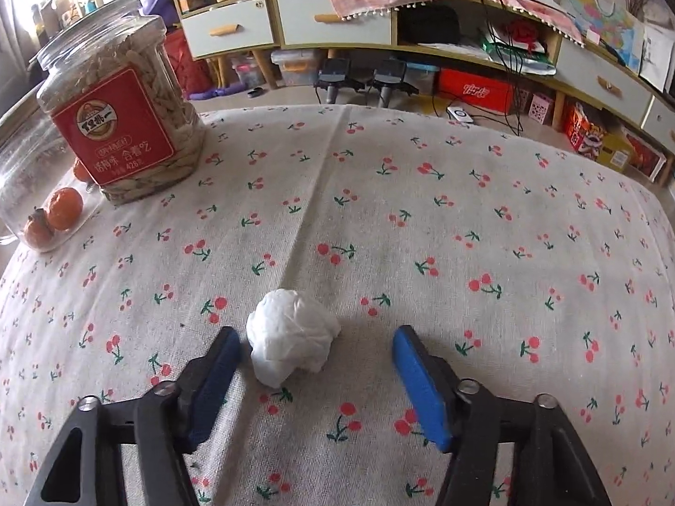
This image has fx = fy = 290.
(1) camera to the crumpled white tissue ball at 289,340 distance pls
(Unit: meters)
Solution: 0.099 m.
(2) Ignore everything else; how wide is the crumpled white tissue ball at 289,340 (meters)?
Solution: 0.034 m.
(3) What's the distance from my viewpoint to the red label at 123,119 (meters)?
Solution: 0.137 m.
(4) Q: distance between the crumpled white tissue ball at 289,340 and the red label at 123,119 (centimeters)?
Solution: 16.7 cm.
